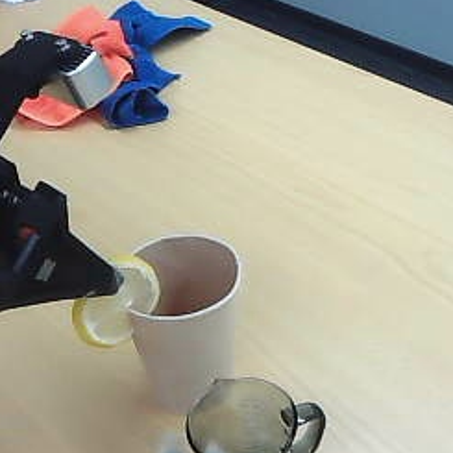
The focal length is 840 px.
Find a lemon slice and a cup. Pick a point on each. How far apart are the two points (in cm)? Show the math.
Lemon slice: at (98, 315), depth ≈ 46.6 cm
Cup: at (267, 433), depth ≈ 47.9 cm
Offset in the image plane ≈ 11.6 cm
Depth offset = 47.9 − 46.6 = 1.3 cm
Total distance = √(offset in the image plane² + depth offset²) = √(11.6² + 1.3²) = 11.7 cm
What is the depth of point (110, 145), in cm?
78.8
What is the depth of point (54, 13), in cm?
104.5
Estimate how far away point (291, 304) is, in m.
0.600
